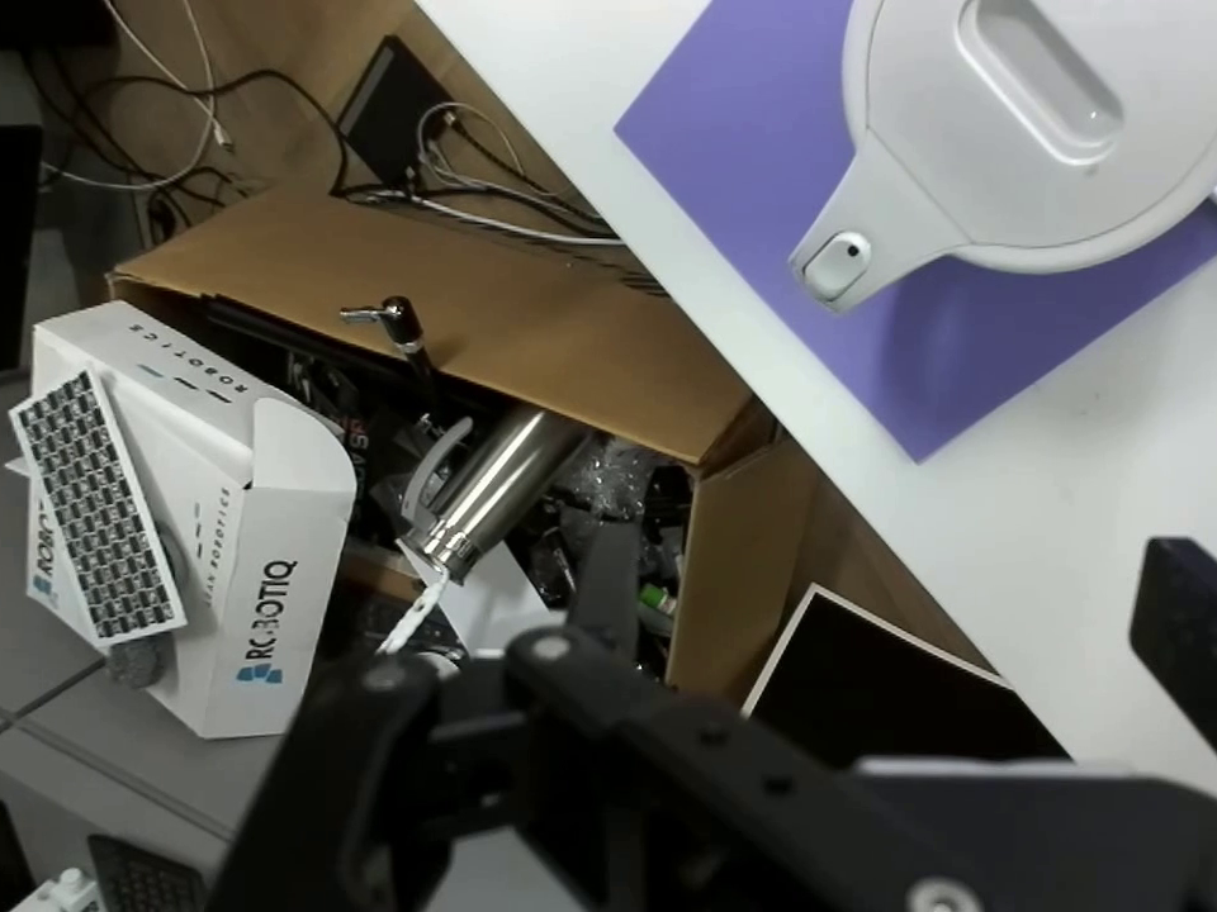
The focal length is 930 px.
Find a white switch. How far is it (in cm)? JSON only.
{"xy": [838, 264], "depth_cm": 33.1}
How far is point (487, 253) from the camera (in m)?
1.185
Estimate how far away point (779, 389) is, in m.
0.552
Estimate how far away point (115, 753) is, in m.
1.141
